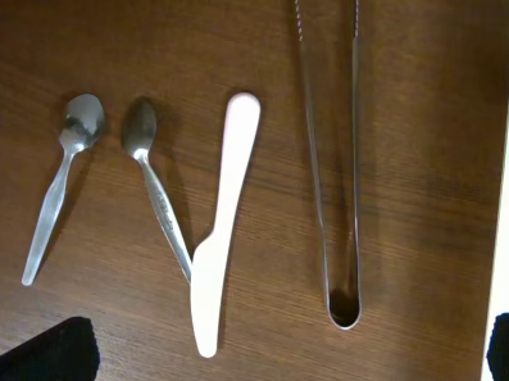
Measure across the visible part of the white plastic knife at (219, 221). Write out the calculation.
Actual size ~ 17.0 cm
Edge pixels: (197, 343), (244, 92)
Apparent size = sqrt((244 - 197)**2 + (343 - 92)**2) = 255 px
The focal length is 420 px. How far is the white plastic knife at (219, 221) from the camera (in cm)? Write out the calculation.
Depth = focal length * actual size / apparent size = 420 * 17.0 / 255 = 28.0 cm
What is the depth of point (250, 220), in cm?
27.7
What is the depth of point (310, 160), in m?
0.276
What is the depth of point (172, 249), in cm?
28.0
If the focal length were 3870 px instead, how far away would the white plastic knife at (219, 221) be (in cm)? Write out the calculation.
Depth = focal length * actual size / apparent size = 3870 * 17.0 / 255 = 258.0 cm
